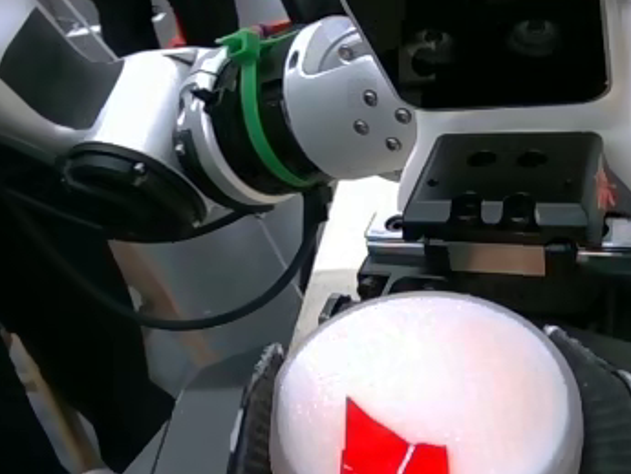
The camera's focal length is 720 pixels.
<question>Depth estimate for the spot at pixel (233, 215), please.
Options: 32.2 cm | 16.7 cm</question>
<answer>32.2 cm</answer>
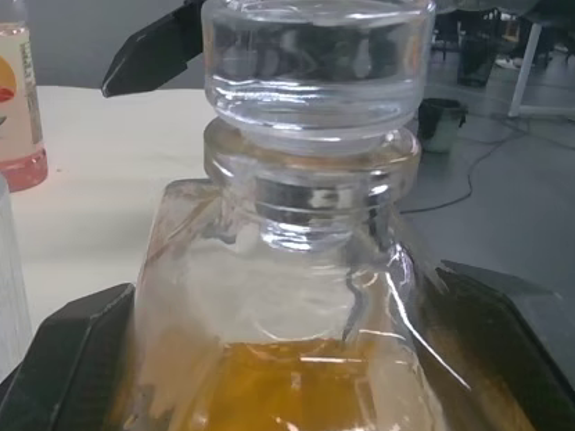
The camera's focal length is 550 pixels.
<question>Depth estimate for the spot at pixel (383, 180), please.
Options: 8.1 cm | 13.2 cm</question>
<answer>8.1 cm</answer>
